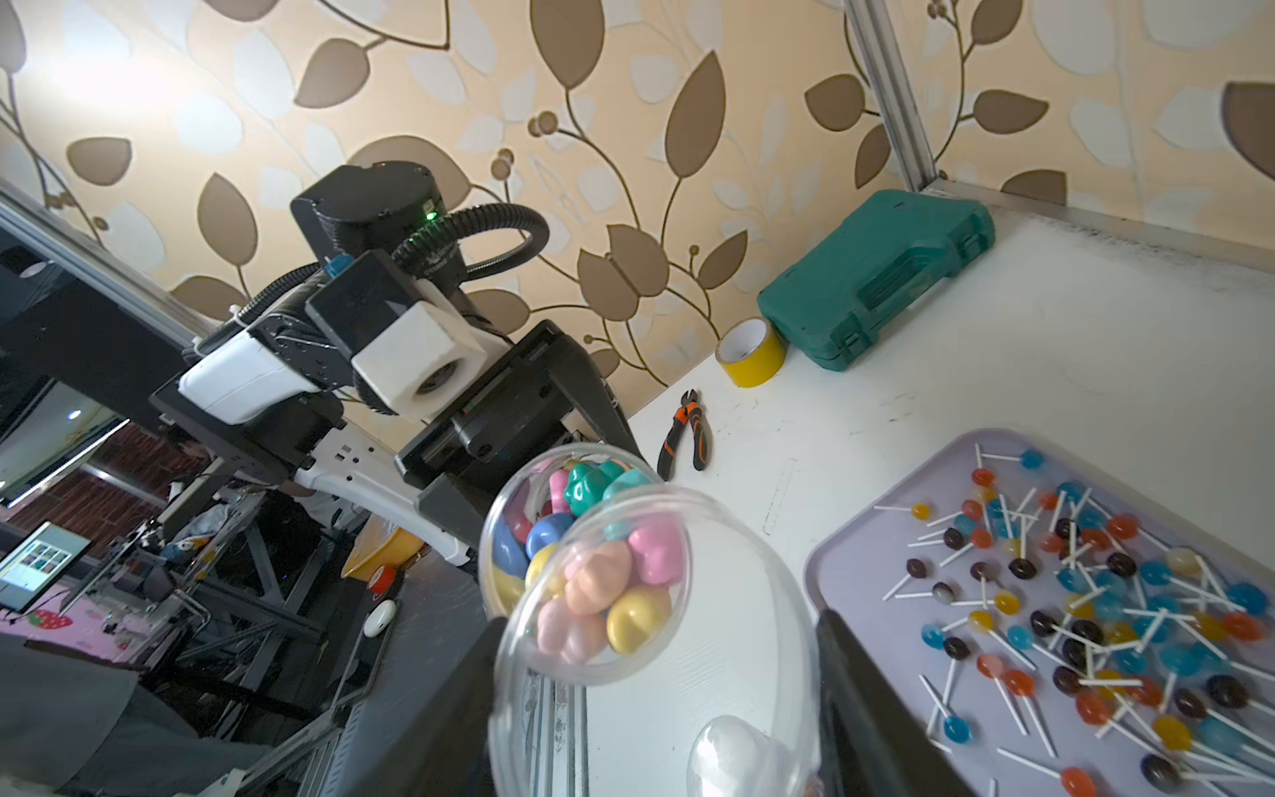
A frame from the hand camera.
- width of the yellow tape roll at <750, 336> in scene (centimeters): 8.2
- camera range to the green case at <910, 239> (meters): 0.540
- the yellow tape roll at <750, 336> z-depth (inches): 25.9
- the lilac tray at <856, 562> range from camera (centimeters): 39.4
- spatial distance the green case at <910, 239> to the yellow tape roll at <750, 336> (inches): 8.8
